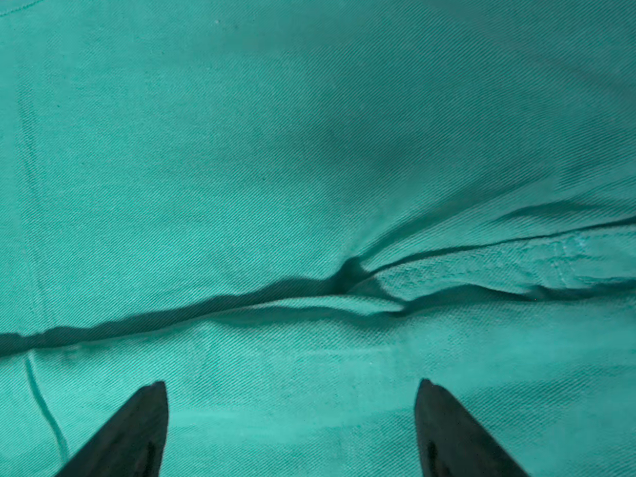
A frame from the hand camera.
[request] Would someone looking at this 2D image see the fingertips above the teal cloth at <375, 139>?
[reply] no
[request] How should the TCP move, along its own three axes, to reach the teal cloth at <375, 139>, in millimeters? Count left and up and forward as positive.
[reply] (-46, 32, 118)
